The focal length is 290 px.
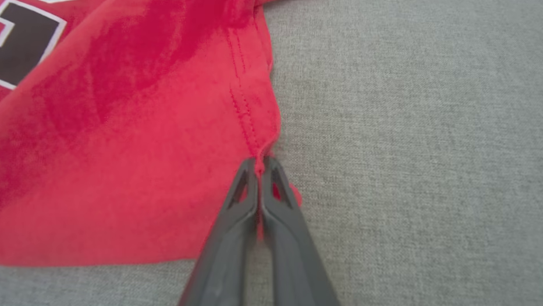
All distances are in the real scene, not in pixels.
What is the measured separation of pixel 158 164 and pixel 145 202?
0.059ft

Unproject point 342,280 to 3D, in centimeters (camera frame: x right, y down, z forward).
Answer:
(2.6, 4.6, 9.9)

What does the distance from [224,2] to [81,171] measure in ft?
0.395

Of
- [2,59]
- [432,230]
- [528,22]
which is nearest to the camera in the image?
[432,230]

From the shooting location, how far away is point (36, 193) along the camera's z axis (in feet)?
0.388

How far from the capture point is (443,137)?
126mm

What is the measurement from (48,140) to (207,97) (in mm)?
73

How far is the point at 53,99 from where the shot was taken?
0.409 feet

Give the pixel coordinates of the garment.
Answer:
(89,119)

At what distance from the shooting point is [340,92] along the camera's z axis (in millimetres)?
142

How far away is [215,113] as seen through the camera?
0.445 ft

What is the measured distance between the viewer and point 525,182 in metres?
0.114

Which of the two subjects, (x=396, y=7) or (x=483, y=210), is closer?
(x=483, y=210)

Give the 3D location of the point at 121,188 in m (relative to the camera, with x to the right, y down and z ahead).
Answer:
(-0.063, 0.015, 0.118)

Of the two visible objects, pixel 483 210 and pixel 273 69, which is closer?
pixel 483 210

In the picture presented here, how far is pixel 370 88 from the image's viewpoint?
14.3 cm

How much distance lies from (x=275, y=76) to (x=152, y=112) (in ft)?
0.213

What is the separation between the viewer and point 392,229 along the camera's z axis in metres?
0.107
